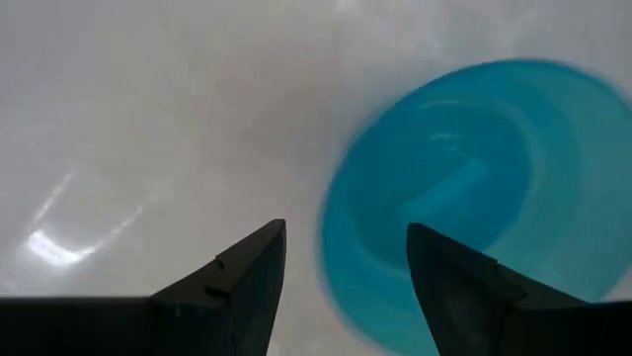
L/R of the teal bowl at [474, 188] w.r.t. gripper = right
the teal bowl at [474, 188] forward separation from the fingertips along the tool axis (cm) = 2.7
